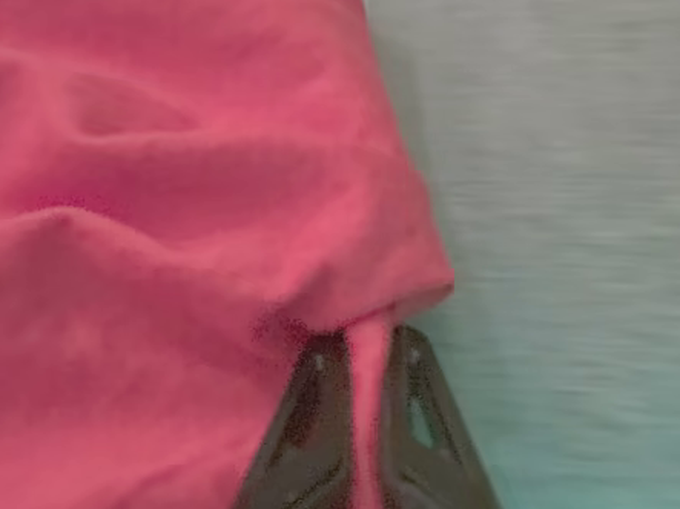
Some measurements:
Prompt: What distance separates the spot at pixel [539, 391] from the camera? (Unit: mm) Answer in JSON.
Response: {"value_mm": 113}

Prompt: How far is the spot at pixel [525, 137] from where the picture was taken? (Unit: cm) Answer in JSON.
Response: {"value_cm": 14.2}

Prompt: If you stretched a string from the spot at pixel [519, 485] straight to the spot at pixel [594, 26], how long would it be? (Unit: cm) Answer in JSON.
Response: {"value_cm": 10.0}

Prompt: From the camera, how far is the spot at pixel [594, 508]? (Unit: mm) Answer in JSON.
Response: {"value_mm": 103}

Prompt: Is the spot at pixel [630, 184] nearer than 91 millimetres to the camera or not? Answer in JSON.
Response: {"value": false}

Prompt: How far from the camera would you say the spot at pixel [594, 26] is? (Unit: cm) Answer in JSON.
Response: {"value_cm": 15.8}

